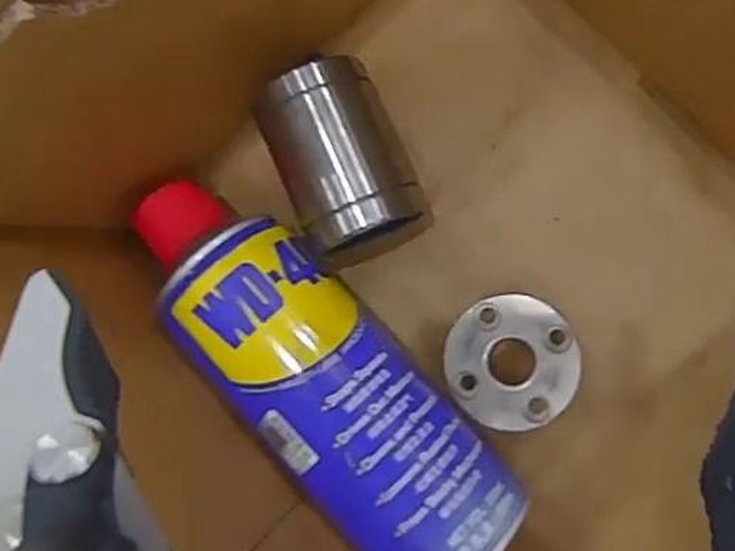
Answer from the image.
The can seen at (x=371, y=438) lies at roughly 246 millimetres from the camera.
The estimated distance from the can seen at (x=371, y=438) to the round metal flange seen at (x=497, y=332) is 68 millimetres.
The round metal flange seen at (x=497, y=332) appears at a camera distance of 279 millimetres.
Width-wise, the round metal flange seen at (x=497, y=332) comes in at 55 millimetres.
